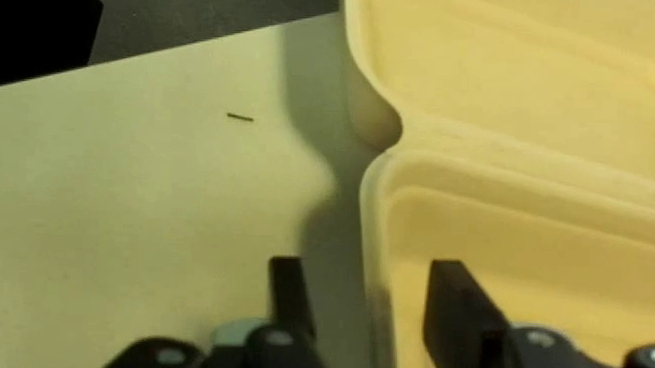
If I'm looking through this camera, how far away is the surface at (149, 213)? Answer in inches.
Approx. 8.4in.
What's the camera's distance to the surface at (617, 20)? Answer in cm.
Approx. 38.5cm.
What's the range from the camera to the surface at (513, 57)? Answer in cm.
Approx. 35.0cm.
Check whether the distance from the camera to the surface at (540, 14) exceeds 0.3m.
Yes.
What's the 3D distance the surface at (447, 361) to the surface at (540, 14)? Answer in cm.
Approx. 25.6cm.
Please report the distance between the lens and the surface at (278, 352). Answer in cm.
Approx. 12.0cm.
